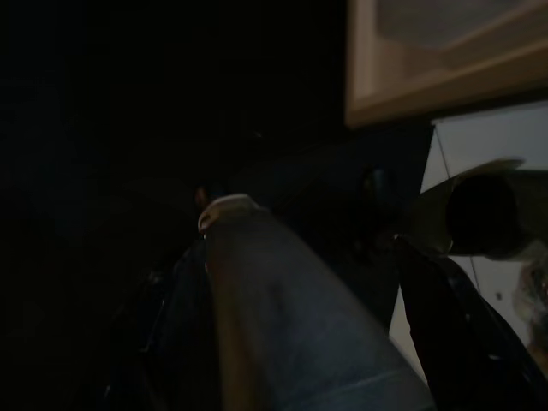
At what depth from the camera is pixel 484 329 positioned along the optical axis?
6.9cm

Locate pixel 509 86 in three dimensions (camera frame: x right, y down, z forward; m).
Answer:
(0.181, -0.093, 0.260)

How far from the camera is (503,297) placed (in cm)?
81.4

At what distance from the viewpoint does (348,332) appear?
120mm

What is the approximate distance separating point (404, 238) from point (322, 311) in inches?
1.80

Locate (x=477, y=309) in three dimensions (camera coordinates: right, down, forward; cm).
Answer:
(4.3, 2.2, 7.2)

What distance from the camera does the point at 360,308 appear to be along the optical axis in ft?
0.455

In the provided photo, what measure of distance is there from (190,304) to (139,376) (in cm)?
2.8

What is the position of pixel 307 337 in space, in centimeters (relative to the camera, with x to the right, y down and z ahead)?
(1.2, 4.5, 11.8)

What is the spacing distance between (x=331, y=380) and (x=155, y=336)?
0.198 ft

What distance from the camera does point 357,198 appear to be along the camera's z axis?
687 mm

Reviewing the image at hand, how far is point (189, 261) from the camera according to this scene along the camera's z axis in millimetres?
93

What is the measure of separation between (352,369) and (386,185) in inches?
24.03

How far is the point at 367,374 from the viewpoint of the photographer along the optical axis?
106 mm

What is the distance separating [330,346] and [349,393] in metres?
0.017

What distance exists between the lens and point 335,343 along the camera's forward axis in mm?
116

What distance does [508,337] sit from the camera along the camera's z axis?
0.068 metres
